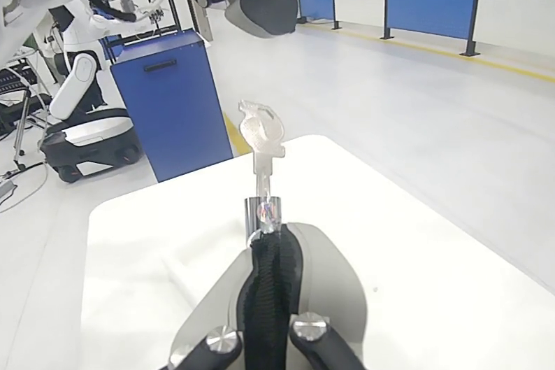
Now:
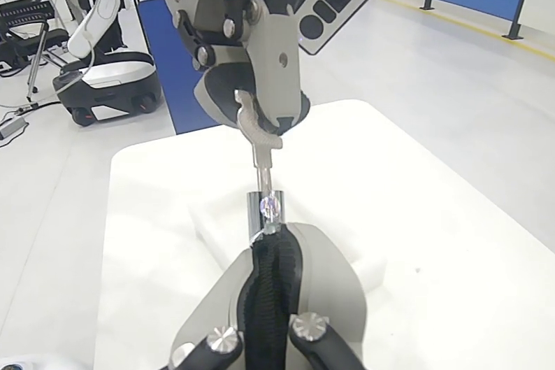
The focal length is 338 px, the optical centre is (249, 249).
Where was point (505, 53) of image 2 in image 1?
[464, 70]
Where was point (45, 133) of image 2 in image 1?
[33, 193]
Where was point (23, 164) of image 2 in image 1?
[14, 224]
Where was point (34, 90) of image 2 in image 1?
[21, 153]
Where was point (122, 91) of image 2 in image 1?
[105, 146]
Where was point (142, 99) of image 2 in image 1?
[125, 151]
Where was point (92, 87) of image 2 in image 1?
[76, 145]
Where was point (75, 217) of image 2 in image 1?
[66, 271]
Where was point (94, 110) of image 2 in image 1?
[79, 166]
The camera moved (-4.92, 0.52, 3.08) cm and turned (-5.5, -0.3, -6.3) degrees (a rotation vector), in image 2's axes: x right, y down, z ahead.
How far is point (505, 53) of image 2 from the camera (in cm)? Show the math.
Same point in image 1: (464, 70)
Lens distortion: too large to triangulate
Depth ≈ 275.5 cm
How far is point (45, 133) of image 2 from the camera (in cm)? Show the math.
Same point in image 1: (33, 193)
Lens distortion: too large to triangulate
Depth ≈ 234.2 cm
